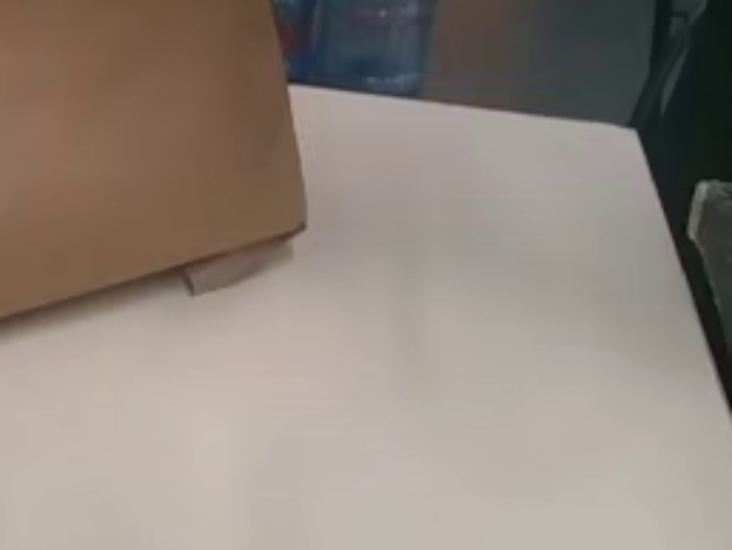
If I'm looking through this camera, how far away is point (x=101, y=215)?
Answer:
0.381 m
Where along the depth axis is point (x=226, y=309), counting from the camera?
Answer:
0.406 m
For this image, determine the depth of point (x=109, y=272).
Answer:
0.389 m
